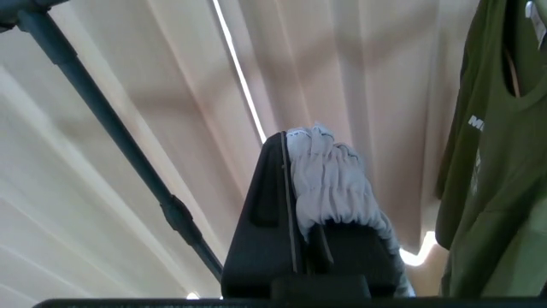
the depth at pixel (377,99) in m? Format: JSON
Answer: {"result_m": 0.672}
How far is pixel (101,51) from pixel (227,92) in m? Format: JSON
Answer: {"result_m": 0.230}
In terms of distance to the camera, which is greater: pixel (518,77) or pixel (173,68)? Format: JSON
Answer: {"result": "pixel (173,68)"}
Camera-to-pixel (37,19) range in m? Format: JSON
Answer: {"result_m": 0.236}
